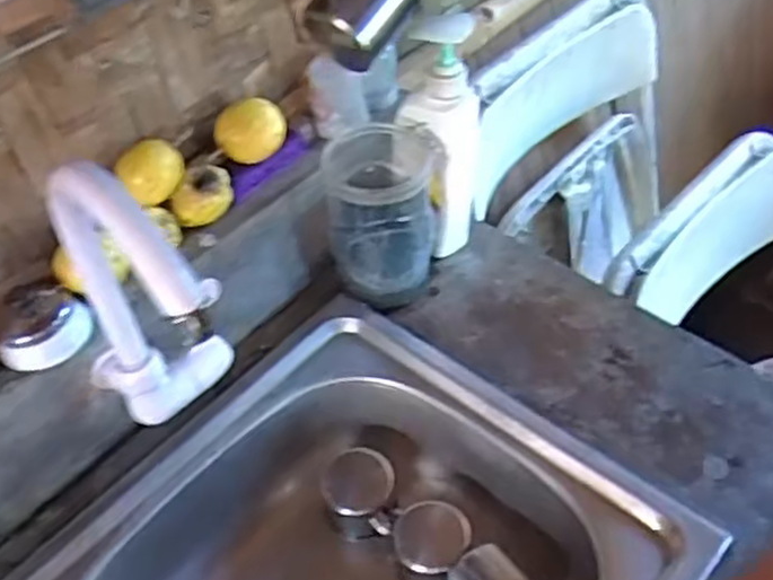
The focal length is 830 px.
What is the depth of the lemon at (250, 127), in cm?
74.7
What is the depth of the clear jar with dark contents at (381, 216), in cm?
78.0
